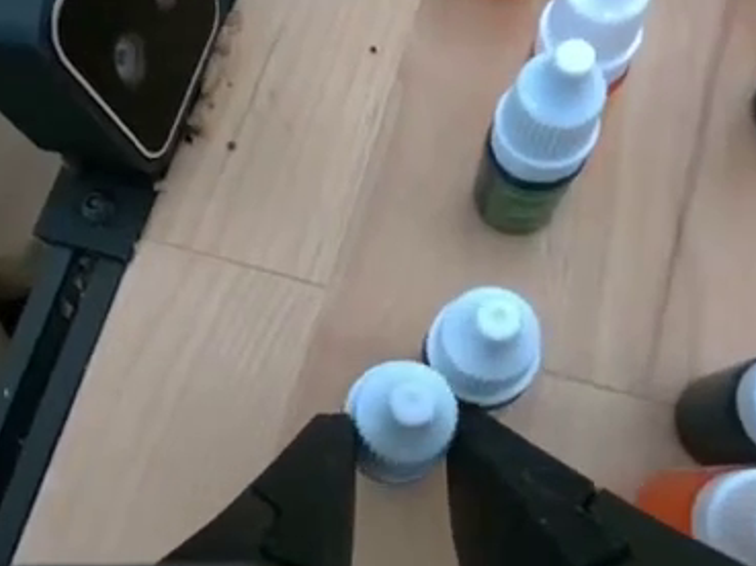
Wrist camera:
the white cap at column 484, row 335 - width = 1.6 cm
